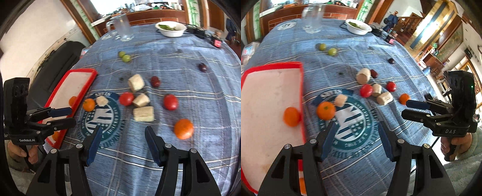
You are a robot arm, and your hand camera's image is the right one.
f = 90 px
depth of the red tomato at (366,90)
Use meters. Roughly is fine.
The camera is 0.22 meters from the red tomato at (366,90).
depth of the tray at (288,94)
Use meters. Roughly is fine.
The camera is 0.16 meters from the tray at (288,94).
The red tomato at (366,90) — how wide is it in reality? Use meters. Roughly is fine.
That'd be about 0.03 meters.
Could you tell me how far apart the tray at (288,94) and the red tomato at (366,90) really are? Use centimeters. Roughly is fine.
That's roughly 18 centimeters.
